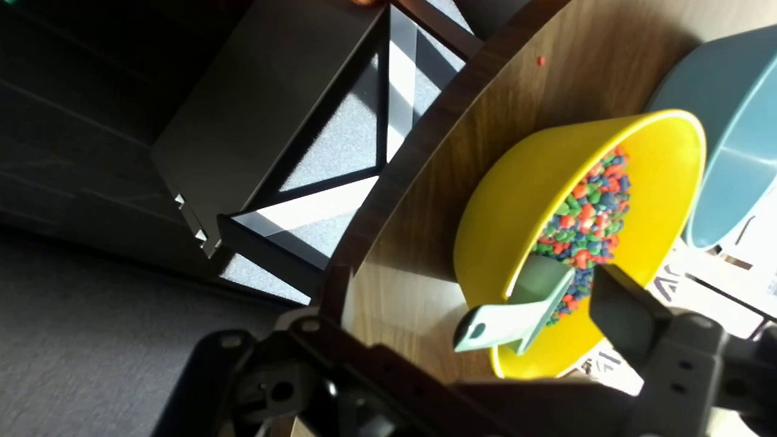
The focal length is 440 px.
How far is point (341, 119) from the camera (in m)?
0.659
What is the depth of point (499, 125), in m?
0.245
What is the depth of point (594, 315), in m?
0.158
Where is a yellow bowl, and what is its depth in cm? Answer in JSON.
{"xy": [527, 184], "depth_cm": 22.2}
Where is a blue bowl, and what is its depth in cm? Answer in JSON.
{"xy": [719, 85], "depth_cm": 28.5}
